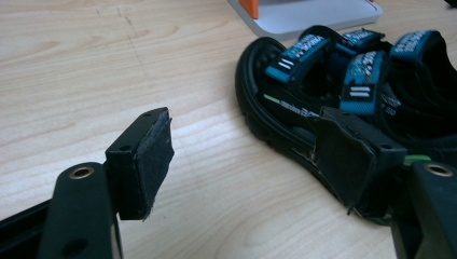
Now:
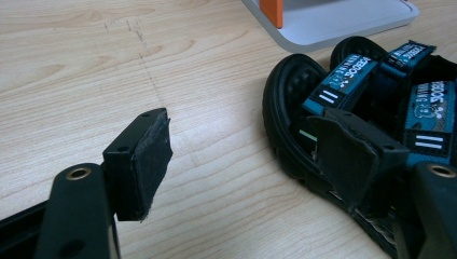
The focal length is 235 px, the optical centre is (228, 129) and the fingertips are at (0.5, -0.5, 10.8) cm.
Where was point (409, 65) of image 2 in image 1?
[357, 44]
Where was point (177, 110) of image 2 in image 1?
[160, 83]
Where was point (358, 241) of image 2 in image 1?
[315, 192]
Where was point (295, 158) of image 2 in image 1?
[262, 119]
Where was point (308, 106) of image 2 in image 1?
[270, 72]
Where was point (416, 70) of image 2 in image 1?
[364, 49]
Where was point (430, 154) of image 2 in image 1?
[360, 101]
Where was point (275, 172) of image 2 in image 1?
[245, 135]
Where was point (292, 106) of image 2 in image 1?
[260, 77]
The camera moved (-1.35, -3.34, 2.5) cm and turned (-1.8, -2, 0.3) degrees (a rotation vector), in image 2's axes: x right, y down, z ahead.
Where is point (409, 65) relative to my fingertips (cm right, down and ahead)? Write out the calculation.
Match in image 1: (357, 44)
Lens distortion: small
With the camera's turn undone = (357, 44) rotated by (1.8, 2, -0.3) degrees = (369, 33)
Parallax in x = 369 - 409 = -40 px
Pixels from centre = 369 - 228 = 141 px
Depth = (focal length * move right - pixels from centre * move ahead) / parallax = (235 * (-1.35) - 141 * 2.5) / (-40) = (-317.25 - 352.5) / (-40) = -669.75 / (-40) = 16.7 cm
Right of the camera ~ 13.0 cm
Down from the camera ~ -4.7 cm
From the fingertips = (right, down, depth) - fingertips = (13.0, -4.7, 16.7) - (0.5, -0.5, 10.8) = (12.5, -4.2, 5.9) cm
Between the fingers? no
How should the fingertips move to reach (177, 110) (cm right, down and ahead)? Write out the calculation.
Match in image 1: (160, 83)
Lens distortion: small
With the camera's turn undone = (160, 83) rotated by (1.8, 2, -0.3) degrees = (168, 76)
Parallax in y = 76 - 110 = -34 px
Pixels from centre = 76 - 129 = -53 px
Depth = (focal length * move down - pixels from centre * move ahead) / parallax = (235 * (-3.34) - (-53) * 2.5) / (-34) = (-784.9 - (-132.5)) / (-34) = -652.4 / (-34) = 19.2 cm
Right of the camera = (x - centre x) * depth / focal length = (177 - 228) * 19.2 / 235 = -4.2 cm
Down from the camera = (y - centre y) * depth / focal length = (110 - 129) * 19.2 / 235 = -1.6 cm
From the fingertips = (right, down, depth) - fingertips = (-4.2, -1.6, 19.2) - (0.5, -0.5, 10.8) = (-4.7, -1.1, 8.4) cm
Between the fingers? no
